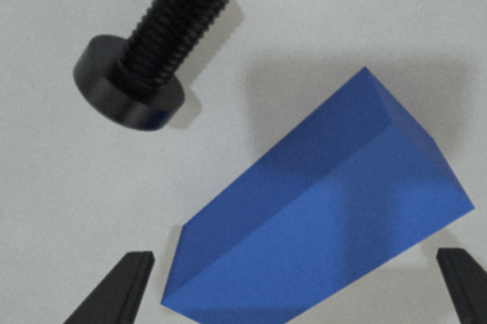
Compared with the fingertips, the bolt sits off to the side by 0.04 m left.
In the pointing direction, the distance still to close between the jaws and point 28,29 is 0.04 m.
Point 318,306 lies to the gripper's right.
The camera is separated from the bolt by 0.11 m.
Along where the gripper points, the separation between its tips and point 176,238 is 0.03 m.
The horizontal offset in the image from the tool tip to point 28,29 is 0.08 m left.
